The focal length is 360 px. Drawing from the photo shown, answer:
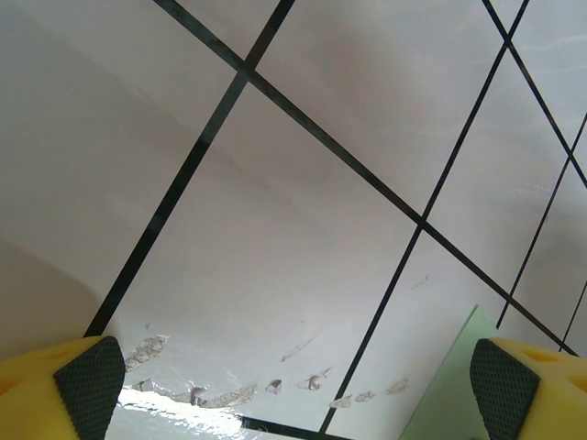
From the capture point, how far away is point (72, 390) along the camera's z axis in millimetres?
75

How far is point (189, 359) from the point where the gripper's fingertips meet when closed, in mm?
39

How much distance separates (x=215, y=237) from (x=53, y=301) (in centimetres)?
4.4

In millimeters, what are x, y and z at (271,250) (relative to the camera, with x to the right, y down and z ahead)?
(-7, 10, 122)

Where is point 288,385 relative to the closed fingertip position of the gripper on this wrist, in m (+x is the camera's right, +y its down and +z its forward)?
(-0.003, 0.027, 0.041)

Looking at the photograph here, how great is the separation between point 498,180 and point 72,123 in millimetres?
189

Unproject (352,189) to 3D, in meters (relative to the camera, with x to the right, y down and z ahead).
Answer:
(0.023, -0.012, 0.136)

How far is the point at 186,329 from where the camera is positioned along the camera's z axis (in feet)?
0.361

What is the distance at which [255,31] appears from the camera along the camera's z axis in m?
0.107

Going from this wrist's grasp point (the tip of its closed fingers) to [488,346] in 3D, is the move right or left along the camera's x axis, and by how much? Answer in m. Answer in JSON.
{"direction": "right", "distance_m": 0.046}

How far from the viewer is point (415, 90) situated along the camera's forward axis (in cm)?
14.6

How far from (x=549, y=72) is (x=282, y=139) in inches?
6.93

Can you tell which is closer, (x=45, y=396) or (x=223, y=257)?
(x=45, y=396)

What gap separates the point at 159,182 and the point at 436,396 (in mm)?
175

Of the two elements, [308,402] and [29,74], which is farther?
[308,402]

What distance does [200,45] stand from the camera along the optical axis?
99 mm

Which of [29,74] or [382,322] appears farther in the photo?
[382,322]

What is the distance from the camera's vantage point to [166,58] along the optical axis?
0.095m

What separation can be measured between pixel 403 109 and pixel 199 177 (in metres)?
0.087

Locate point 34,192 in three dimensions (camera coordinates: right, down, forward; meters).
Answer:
(-0.061, -0.007, 0.085)

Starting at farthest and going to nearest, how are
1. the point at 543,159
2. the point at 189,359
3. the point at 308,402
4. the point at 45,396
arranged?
the point at 543,159, the point at 308,402, the point at 189,359, the point at 45,396

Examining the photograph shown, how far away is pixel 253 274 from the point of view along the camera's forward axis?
11.9 cm

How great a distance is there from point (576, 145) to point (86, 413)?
0.286 meters

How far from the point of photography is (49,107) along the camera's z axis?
8.4 centimetres

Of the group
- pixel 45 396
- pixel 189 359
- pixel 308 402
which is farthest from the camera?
pixel 308 402

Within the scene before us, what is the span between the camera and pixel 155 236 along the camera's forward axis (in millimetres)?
101

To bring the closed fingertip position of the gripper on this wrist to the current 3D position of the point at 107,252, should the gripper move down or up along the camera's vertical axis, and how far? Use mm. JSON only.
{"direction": "up", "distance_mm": 26}
